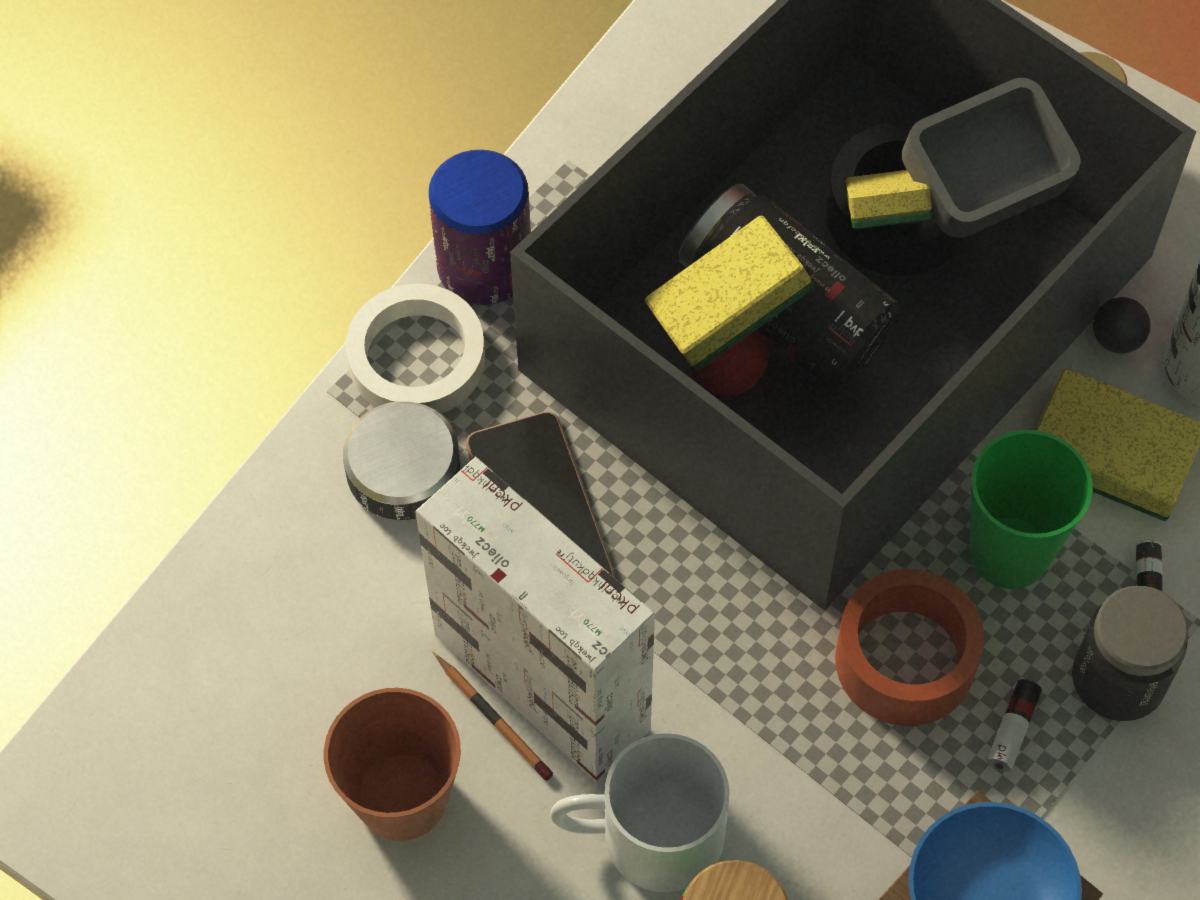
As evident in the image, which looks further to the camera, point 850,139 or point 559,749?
point 850,139

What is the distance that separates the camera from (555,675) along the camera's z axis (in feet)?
5.472

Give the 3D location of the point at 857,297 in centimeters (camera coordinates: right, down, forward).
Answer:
(18.5, -10.9, 182.3)

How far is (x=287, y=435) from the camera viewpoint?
190.5 cm

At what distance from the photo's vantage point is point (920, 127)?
1.844m

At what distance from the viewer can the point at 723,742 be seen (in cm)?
179.1

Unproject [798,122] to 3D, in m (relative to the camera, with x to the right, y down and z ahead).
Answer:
(0.158, -0.261, 2.028)

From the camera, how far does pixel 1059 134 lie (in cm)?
184.9

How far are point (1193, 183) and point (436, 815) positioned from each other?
0.788 meters

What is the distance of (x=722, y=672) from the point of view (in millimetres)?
1814

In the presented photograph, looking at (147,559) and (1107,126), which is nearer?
(1107,126)

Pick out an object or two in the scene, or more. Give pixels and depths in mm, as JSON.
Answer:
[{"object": "jar", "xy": [1130, 653], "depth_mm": 1716}]

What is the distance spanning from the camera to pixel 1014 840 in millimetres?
1673

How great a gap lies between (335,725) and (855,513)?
37.8cm

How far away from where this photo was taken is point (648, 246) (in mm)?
1962

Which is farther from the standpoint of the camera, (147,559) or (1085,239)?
(147,559)

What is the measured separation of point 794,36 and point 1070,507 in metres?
0.422

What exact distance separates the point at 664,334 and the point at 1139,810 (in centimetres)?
50.0
